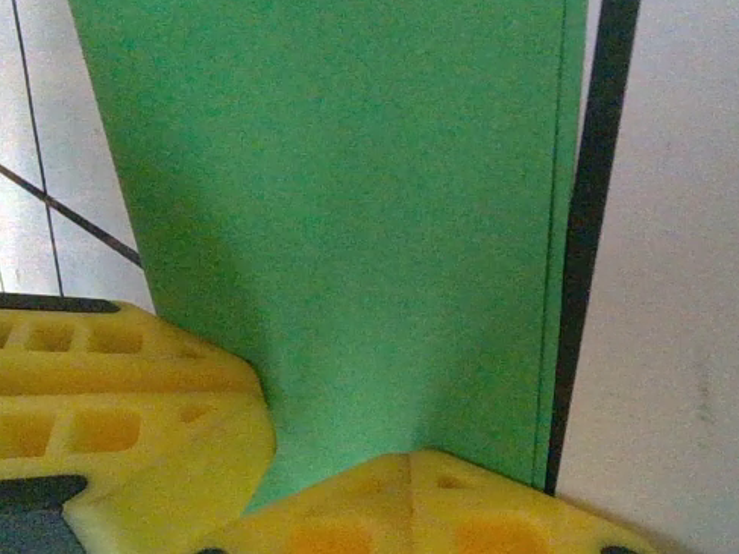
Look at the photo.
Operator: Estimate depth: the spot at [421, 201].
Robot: About 0.076m from the camera.
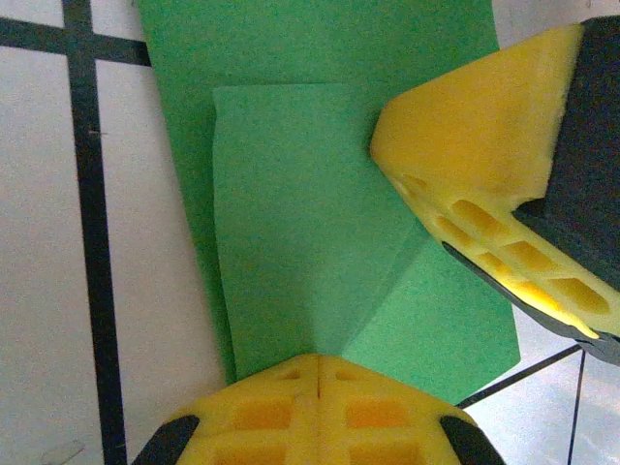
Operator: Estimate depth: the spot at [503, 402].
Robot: About 0.148m from the camera.
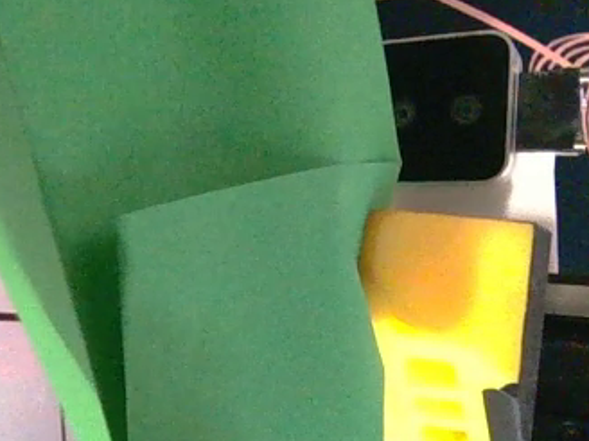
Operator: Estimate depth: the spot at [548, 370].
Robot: About 0.188m from the camera.
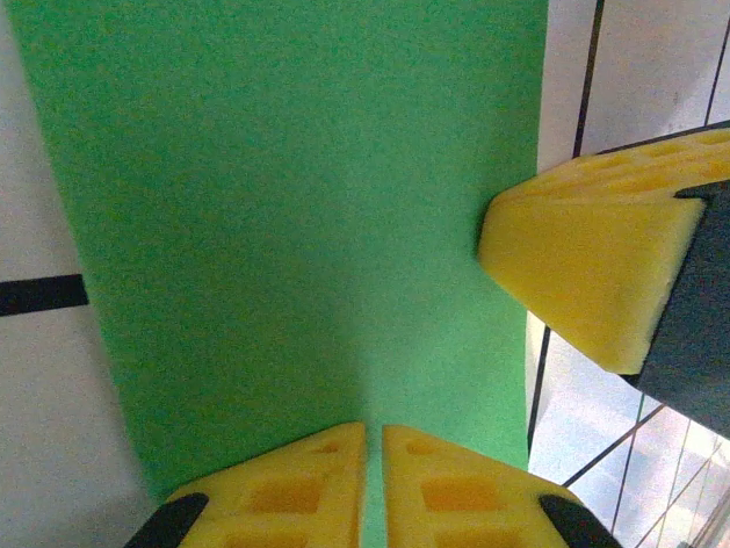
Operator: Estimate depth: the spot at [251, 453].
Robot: About 0.076m from the camera.
